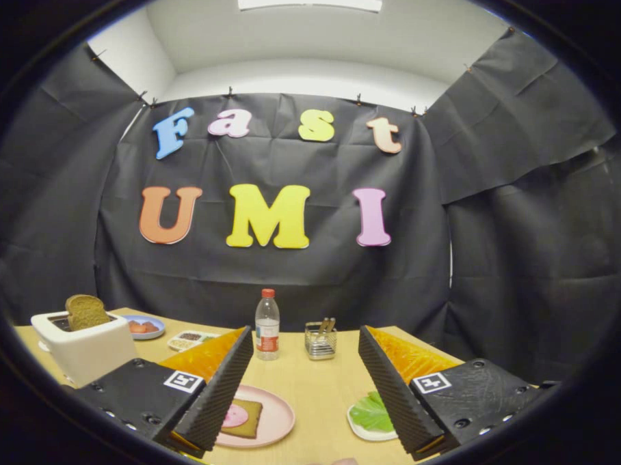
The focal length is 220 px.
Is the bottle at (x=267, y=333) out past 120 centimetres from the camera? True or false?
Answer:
False.
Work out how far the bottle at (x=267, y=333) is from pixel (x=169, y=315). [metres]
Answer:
Approximately 0.611 metres.
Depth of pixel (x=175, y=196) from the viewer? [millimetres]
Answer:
Approximately 892 millimetres.
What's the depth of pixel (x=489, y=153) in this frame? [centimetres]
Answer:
Approximately 66.4 centimetres.
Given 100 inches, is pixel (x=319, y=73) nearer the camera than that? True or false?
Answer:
True.
